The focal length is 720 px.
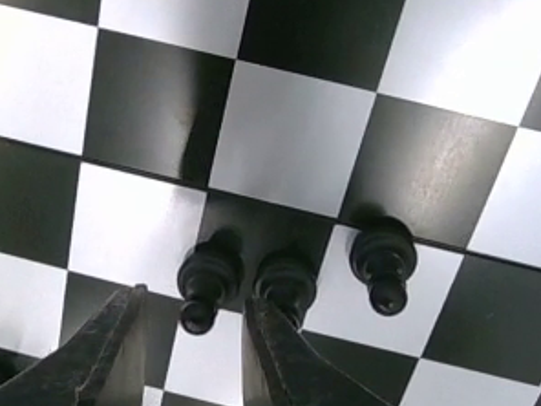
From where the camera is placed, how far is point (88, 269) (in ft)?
0.599

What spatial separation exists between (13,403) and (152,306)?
10.2 cm

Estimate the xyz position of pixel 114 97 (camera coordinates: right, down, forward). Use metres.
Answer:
(-0.036, -0.024, 0.163)

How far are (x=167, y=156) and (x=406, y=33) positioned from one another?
0.060 m

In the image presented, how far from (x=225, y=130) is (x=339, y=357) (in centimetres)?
6.8

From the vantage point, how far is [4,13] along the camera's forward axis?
156 mm

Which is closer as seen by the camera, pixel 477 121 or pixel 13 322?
pixel 477 121

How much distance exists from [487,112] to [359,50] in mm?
31

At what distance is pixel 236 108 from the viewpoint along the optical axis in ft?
0.531

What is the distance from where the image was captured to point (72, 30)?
157 millimetres

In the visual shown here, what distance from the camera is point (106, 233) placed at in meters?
0.178

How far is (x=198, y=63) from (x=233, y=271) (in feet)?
0.167

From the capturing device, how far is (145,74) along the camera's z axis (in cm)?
16.0

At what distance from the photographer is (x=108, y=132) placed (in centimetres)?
16.6

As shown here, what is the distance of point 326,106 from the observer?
160 mm

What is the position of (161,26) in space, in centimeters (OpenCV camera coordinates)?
(-2.4, -3.8, 15.5)

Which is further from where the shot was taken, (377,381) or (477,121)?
(377,381)

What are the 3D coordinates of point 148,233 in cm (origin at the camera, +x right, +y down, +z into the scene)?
(-3.0, 0.8, 17.7)

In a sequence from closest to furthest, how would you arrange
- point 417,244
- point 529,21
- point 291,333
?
1. point 291,333
2. point 529,21
3. point 417,244

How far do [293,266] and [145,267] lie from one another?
0.038 metres

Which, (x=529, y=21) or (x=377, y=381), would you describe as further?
(x=377, y=381)

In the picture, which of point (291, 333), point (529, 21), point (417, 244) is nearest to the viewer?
point (291, 333)

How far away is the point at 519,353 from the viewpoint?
18.5cm
